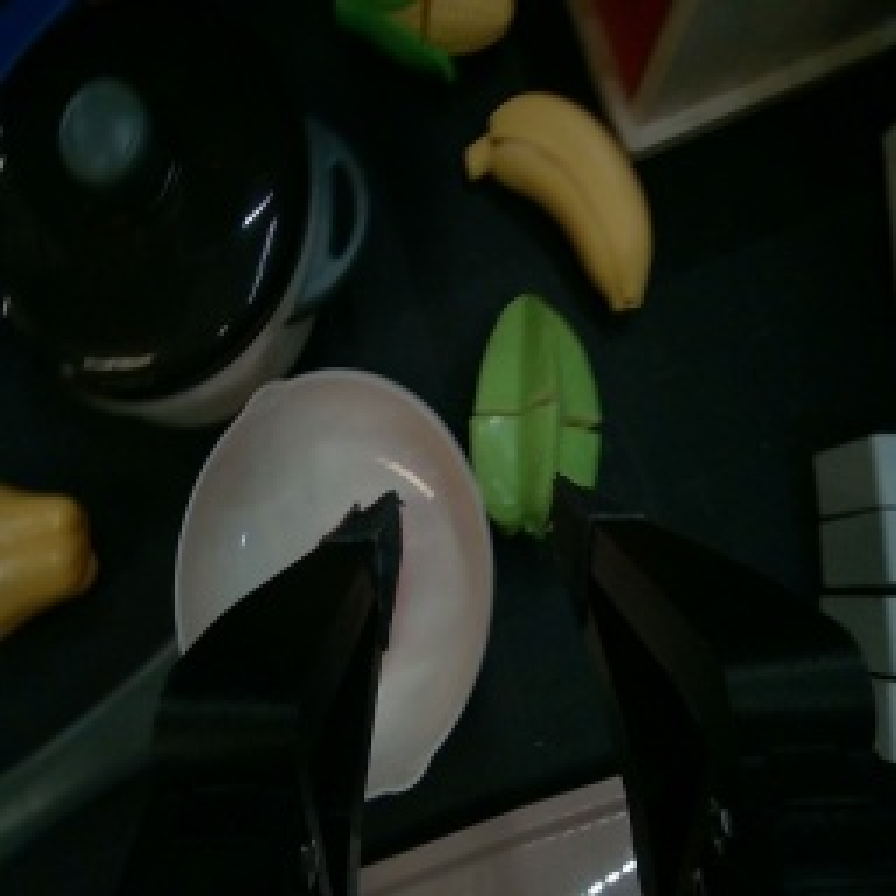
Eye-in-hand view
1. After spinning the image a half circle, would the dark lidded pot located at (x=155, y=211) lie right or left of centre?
right
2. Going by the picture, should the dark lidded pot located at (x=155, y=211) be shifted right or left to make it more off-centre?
left
